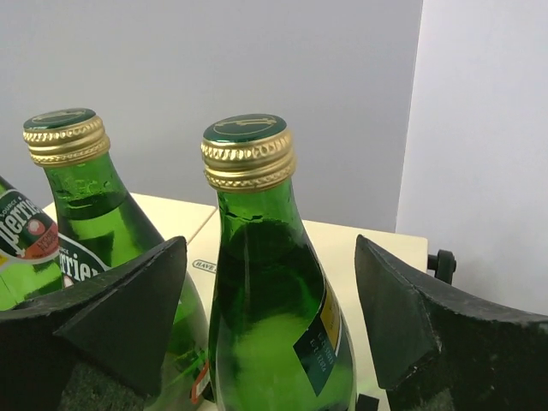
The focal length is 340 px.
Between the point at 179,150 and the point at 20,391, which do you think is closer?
the point at 20,391

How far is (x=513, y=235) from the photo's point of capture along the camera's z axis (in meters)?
0.277

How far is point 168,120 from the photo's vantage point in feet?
1.593

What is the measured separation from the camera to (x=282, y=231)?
109mm

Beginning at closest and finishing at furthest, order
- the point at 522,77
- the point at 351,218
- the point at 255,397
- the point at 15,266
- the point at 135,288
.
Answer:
1. the point at 135,288
2. the point at 255,397
3. the point at 15,266
4. the point at 522,77
5. the point at 351,218

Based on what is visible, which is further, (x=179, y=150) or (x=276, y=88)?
(x=179, y=150)

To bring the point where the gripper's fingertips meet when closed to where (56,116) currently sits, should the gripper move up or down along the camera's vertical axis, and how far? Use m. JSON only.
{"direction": "up", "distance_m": 0.052}

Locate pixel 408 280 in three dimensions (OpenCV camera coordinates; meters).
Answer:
(0.036, 0.021, 0.094)

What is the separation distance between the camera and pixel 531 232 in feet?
0.840

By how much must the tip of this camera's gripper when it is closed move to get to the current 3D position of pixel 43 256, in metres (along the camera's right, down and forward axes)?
(-0.130, 0.012, 0.040)

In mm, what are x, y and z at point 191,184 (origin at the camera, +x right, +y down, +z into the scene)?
(-143, -31, 539)

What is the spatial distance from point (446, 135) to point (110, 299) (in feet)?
1.253

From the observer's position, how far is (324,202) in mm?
554

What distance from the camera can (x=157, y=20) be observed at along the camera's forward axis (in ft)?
1.366

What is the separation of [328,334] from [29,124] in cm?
13.7

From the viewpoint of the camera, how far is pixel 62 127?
123 mm

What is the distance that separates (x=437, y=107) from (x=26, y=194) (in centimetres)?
62.3

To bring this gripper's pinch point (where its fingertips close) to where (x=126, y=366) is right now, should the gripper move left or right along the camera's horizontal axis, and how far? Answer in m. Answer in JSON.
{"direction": "left", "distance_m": 0.038}

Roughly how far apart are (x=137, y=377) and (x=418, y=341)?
8.1 cm

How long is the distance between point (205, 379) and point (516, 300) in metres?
0.258

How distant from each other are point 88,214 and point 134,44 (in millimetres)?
375

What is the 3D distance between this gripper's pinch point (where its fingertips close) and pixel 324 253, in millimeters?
183

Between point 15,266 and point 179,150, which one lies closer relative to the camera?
point 15,266

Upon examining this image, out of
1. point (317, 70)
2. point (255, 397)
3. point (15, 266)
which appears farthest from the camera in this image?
point (317, 70)

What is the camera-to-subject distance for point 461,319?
0.061 m

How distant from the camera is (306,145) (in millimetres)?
503

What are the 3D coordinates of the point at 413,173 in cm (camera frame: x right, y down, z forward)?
(18.9, -4.3, 47.8)
